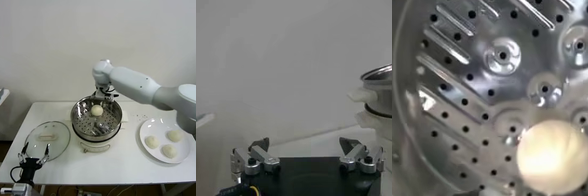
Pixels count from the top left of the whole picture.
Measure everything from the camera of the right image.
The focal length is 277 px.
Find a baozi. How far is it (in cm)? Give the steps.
Pixel: (554, 157)
Endpoints: (549, 120), (561, 194)
Apparent size = sqrt((561 - 549)^2 + (194 - 120)^2) = 75 px
Physical size ≈ 7.1 cm
Depth = focal length * physical size / apparent size = 277 * 7.1 / 75 = 26.2 cm
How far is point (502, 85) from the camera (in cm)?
26.5
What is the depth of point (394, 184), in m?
0.22
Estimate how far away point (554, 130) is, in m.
0.26
